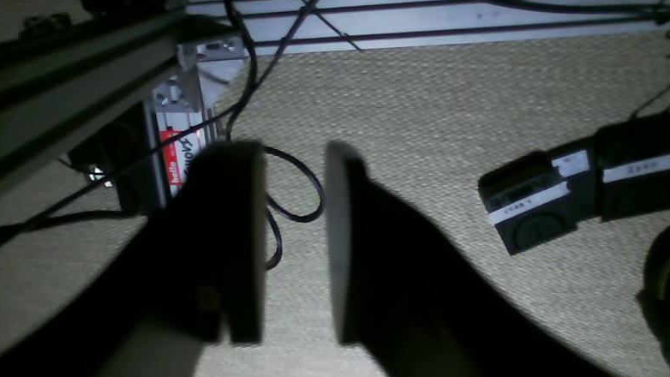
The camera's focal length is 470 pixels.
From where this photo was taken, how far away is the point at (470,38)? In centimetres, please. 54.7 centimetres
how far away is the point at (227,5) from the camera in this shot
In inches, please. 21.2 inches
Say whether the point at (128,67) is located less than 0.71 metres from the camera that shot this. yes
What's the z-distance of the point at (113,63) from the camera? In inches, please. 13.4 inches
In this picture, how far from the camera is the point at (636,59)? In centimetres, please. 61.2 centimetres
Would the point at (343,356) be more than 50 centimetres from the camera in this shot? yes
